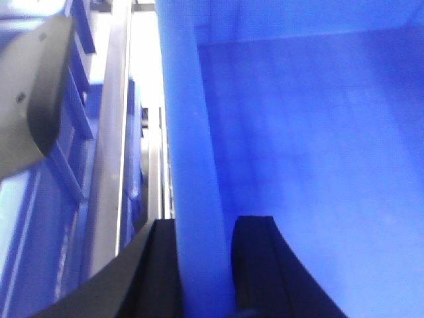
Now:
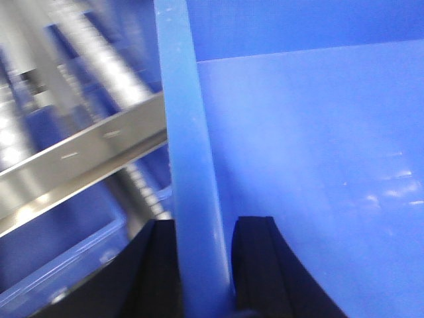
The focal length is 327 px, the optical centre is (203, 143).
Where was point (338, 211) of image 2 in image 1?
[383, 267]
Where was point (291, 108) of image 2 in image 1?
[331, 147]
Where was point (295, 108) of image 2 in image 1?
[335, 147]
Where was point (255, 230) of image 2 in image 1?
on the gripper
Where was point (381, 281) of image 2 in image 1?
out of view
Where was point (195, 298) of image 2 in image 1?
moved
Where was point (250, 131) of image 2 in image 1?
[285, 171]
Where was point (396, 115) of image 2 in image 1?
out of view
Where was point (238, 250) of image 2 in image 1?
on the gripper
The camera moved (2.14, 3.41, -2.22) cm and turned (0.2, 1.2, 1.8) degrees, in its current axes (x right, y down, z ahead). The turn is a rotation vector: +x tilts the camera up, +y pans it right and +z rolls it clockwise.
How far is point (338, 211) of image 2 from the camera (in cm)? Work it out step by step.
Same point in image 1: (383, 267)
Lens distortion: small
Without the rotation = (383, 267) rotated by (-0.2, -1.2, -1.8) degrees = (378, 261)
Disparity in y = 261 - 211 = 50 px
Pixels from centre = 261 - 143 = 118 px
Depth = (focal length * move down - pixels from centre * move ahead) / disparity = (327 * 3.41 - 118 * (-2.22)) / 50 = (1115.07 - (-261.96)) / 50 = 1377.03 / 50 = 27.5 cm
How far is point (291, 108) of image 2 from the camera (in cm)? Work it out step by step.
Same point in image 1: (331, 147)
Lens distortion: small
Without the rotation = (331, 147) rotated by (-0.2, -1.2, -1.8) degrees = (323, 144)
Disparity in y = 144 - 108 = 36 px
Pixels from centre = 144 - 143 = 1 px
Depth = (focal length * move down - pixels from centre * move ahead) / disparity = (327 * 3.41 - 1 * (-2.22)) / 36 = (1115.07 - (-2.22)) / 36 = 1117.29 / 36 = 31.0 cm
